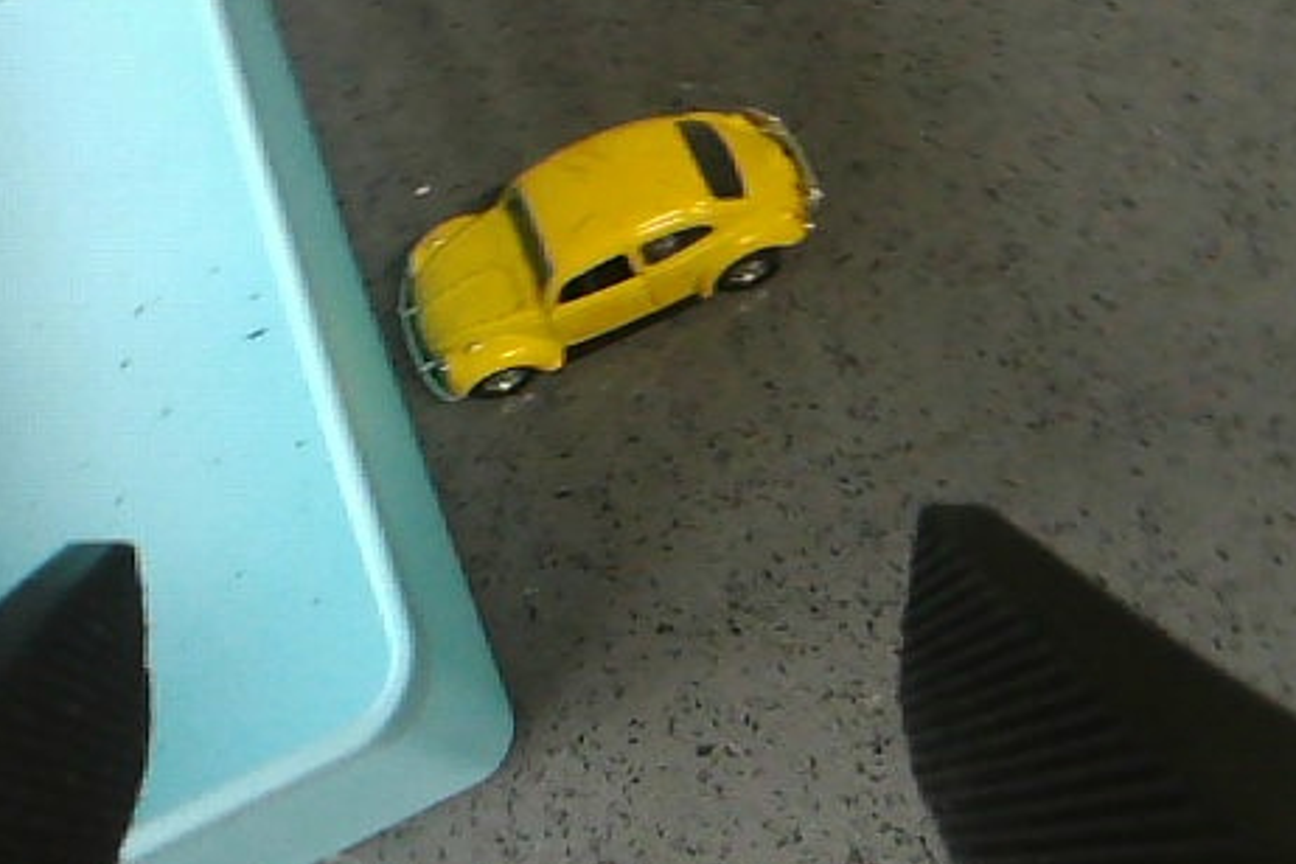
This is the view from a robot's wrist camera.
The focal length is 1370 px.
estimated width of the beetle located at (612,251) ... 0.047 m.
the beetle located at (612,251) length estimate ... 0.115 m.
depth to the beetle located at (612,251) ... 0.330 m.
